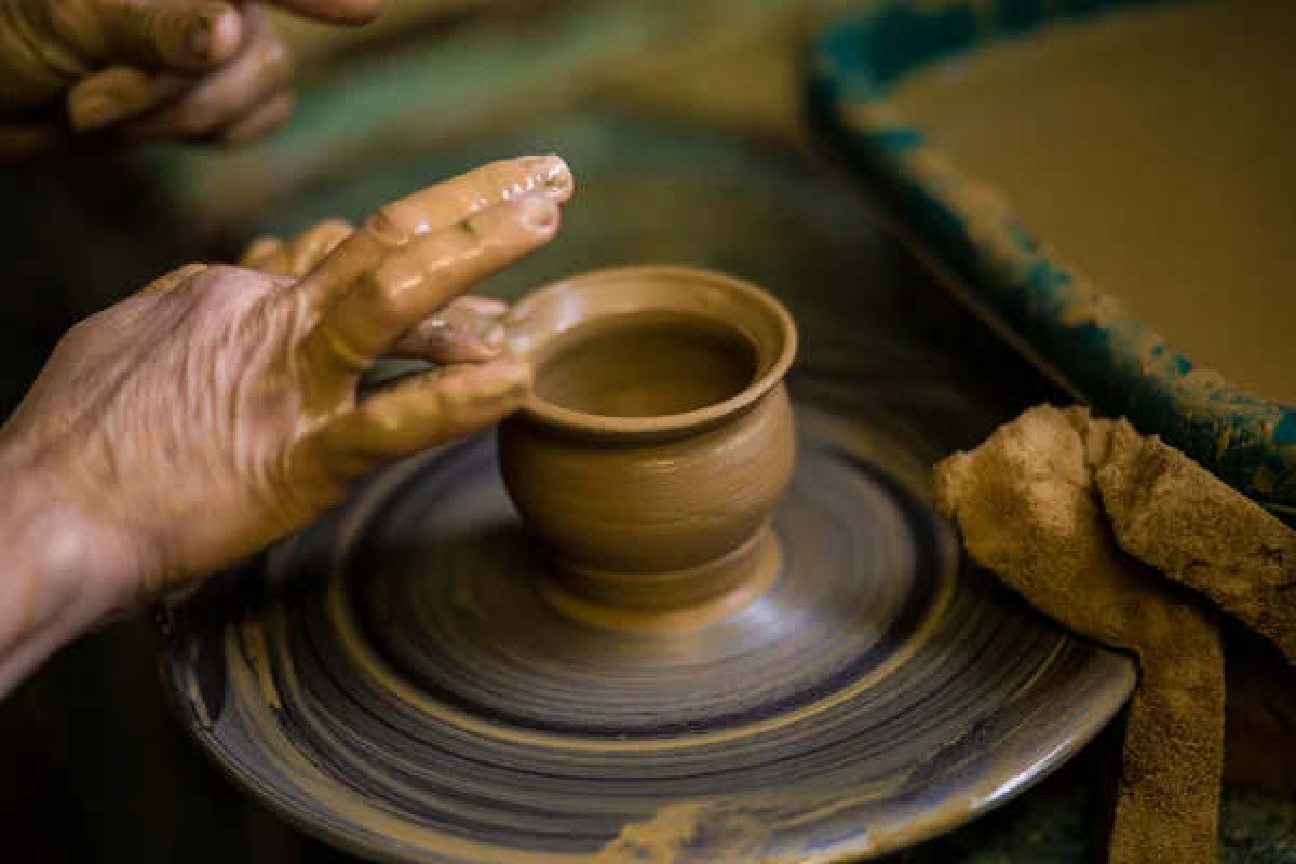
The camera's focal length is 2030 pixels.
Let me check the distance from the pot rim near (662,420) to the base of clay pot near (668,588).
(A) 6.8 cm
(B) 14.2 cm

A

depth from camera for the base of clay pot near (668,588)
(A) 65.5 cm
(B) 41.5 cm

A

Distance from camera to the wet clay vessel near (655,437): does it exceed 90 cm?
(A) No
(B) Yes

A

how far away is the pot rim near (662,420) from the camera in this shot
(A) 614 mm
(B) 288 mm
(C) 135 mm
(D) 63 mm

A

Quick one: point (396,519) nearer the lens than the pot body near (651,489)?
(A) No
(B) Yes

A

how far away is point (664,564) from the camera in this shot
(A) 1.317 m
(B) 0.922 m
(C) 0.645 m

C

